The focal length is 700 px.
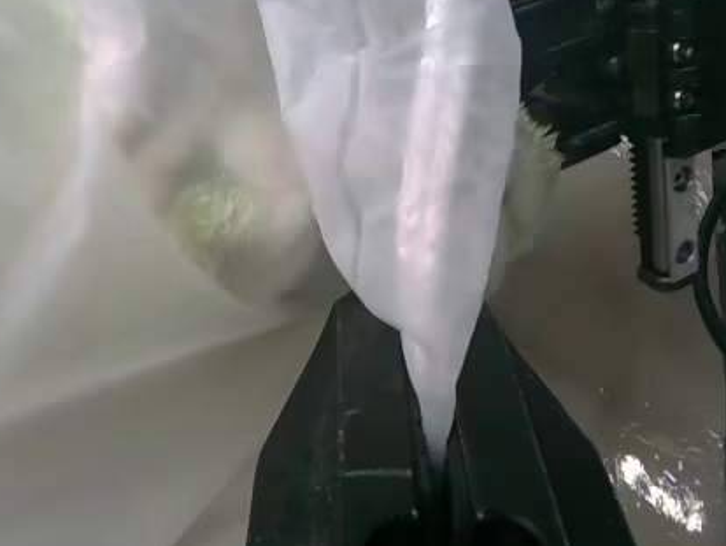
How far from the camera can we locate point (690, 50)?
13.5 centimetres

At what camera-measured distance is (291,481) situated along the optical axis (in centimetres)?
6.1

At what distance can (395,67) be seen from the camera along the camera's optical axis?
73 mm

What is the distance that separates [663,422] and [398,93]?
0.647 feet

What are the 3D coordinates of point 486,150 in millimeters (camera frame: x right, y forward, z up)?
(12, 68, 12)

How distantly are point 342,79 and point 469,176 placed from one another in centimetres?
2.0

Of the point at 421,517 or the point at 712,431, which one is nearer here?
the point at 421,517

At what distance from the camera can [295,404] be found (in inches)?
2.63

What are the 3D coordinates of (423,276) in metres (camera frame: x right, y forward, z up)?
(0.006, 0.068, 0.000)

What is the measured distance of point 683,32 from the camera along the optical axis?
13.3 cm

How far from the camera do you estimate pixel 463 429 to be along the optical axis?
0.209 ft

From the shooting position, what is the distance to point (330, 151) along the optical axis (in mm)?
76

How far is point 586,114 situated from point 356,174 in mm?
91

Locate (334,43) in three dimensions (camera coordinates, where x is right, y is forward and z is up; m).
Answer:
(-0.003, 0.078, 0.026)

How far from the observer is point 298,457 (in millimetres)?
63

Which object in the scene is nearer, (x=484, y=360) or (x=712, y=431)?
(x=484, y=360)

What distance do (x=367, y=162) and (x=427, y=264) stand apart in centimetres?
1.4

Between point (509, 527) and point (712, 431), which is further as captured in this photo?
point (712, 431)

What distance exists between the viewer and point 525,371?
0.068 metres

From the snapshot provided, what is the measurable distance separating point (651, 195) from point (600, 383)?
0.270 feet

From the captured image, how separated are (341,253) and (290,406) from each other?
0.059ft
